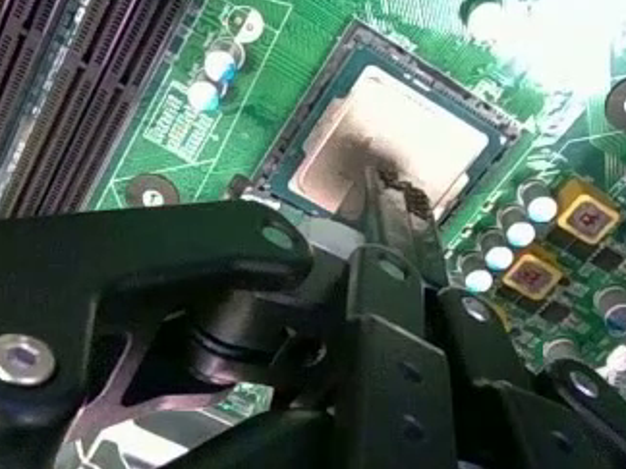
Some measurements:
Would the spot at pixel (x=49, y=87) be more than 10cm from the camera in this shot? Yep
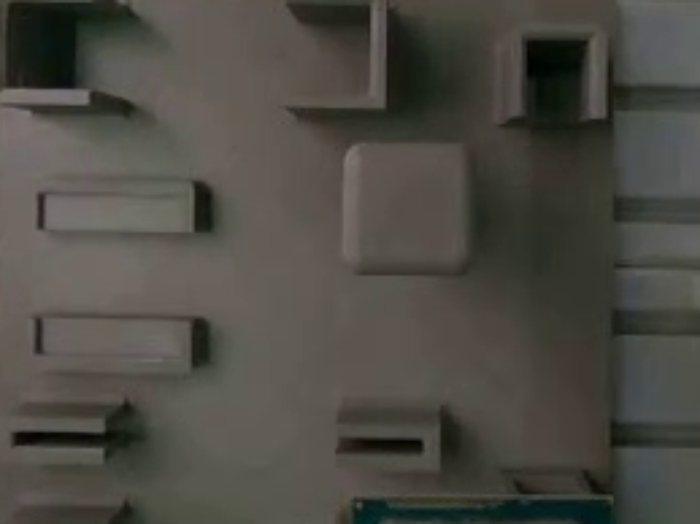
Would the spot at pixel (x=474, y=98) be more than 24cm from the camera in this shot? Yep
